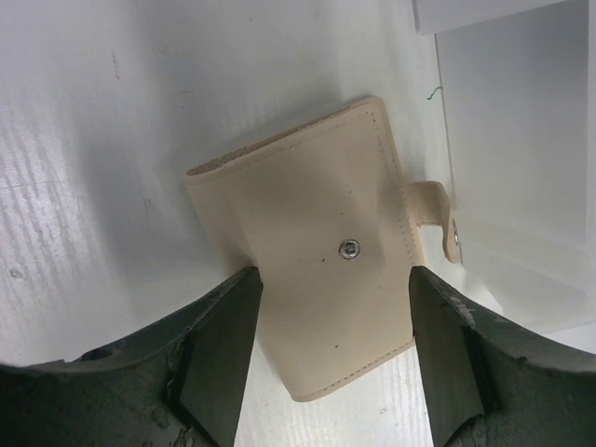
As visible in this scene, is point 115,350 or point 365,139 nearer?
point 115,350

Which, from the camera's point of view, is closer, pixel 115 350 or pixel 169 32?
pixel 115 350

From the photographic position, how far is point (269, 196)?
0.460 ft

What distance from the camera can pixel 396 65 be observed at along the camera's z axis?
15.9 centimetres

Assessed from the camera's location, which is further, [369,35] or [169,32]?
[369,35]

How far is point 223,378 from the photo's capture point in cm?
10.5

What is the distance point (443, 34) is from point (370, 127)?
5.7cm

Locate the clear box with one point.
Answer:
(524, 140)

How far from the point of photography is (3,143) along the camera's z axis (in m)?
0.12

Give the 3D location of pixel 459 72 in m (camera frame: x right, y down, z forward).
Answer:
(0.066, -0.061, 0.157)

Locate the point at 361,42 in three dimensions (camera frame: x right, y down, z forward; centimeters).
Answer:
(2.5, -6.9, 15.2)

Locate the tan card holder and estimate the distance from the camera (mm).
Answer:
(309, 214), 145 mm

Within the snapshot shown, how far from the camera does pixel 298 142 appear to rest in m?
0.14

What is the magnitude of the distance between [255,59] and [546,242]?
12.0 cm

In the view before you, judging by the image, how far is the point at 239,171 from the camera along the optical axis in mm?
136

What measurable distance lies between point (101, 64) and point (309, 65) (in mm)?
67

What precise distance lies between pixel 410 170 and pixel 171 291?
109mm

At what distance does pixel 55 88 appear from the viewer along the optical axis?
4.85 inches

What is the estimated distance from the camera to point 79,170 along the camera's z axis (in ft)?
0.43
